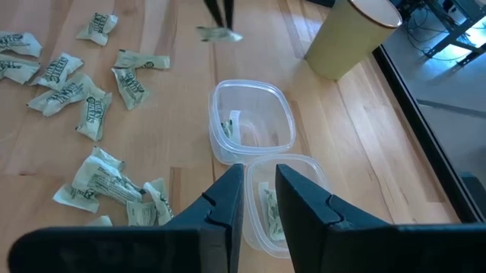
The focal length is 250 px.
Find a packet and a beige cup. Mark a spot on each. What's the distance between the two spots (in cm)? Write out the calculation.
Packet: at (66, 63), depth ≈ 25.7 cm
Beige cup: at (361, 22), depth ≈ 32.8 cm
Gap in the image plane ≈ 35.2 cm
Depth gap = 32.8 − 25.7 = 7.1 cm
Total distance = √(gap in the image plane² + depth gap²) = √(35.2² + 7.1²) = 35.9 cm
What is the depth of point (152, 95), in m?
0.285
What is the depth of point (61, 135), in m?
0.228
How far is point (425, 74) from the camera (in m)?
2.451
